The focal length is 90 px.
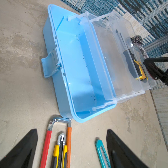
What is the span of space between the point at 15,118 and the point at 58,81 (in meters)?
0.111

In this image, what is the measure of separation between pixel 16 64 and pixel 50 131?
161mm

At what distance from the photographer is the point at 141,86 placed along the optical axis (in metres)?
0.264

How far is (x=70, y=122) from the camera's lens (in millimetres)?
238

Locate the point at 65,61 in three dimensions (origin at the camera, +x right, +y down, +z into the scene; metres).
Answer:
(-0.061, -0.065, 0.285)

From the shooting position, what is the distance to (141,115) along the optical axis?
503 millimetres

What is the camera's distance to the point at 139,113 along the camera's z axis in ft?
1.624

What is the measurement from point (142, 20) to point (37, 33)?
1.876 ft

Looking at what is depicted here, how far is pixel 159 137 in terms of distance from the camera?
1.810 feet

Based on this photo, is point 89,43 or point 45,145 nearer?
point 45,145

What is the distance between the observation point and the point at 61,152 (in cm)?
20.6

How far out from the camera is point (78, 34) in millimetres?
345

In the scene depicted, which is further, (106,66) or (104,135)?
(104,135)

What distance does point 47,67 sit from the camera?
0.736ft

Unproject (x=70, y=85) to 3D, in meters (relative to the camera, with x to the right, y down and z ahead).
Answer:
(-0.042, 0.004, 0.275)

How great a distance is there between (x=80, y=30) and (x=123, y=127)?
37.1 cm

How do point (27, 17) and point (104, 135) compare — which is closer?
point (27, 17)

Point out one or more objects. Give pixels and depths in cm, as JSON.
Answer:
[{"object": "latch", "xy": [49, 66], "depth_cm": 21.7}]
